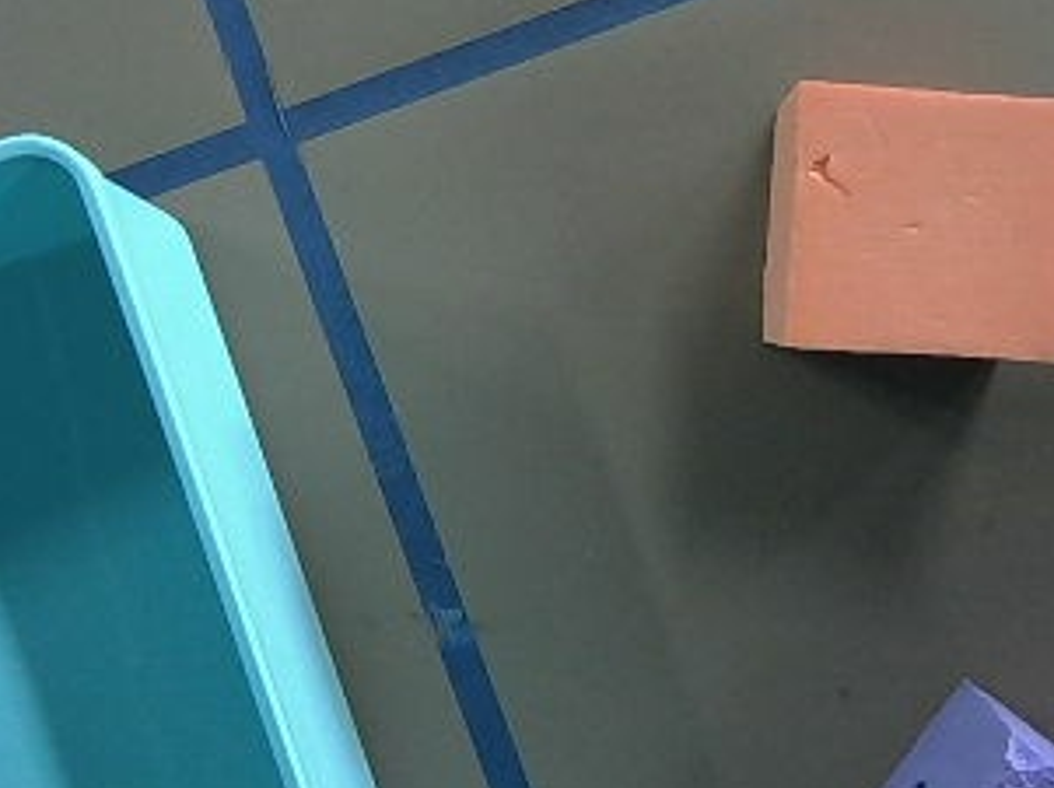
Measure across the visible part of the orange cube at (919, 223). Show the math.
Actual span ≈ 5.8 cm
Edge pixels: (911, 352), (928, 93)
Apparent span = √((928 − 911)² + (352 − 93)²) = 260 px
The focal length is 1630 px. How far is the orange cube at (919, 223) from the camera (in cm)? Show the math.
Depth = focal length × actual span ÷ apparent span = 1630 × 5.8 ÷ 260 = 36.4 cm
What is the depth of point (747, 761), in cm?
41.6
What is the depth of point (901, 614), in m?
0.419
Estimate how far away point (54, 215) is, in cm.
38.3
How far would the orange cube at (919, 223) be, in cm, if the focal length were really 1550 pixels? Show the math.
Depth = focal length × actual span ÷ apparent span = 1550 × 5.8 ÷ 260 = 34.6 cm
